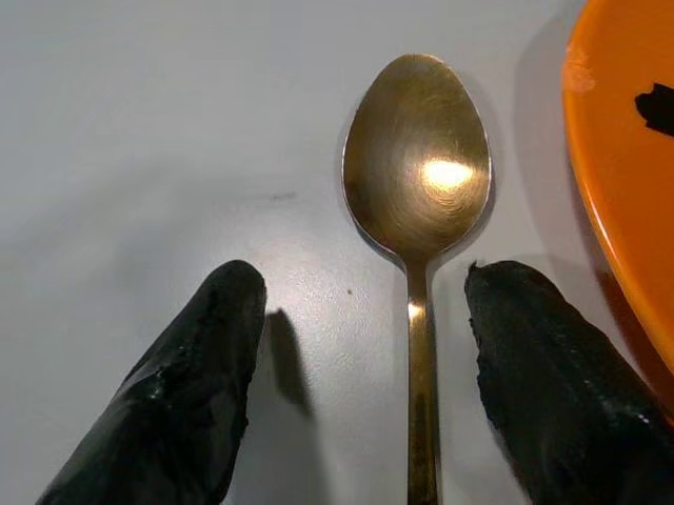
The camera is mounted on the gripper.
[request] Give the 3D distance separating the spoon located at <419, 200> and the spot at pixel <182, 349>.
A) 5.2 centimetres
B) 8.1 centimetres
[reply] B
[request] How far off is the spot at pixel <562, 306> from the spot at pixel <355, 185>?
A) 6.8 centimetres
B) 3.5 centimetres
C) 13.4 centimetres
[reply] A
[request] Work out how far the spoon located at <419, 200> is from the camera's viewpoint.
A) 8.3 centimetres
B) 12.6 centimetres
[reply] B
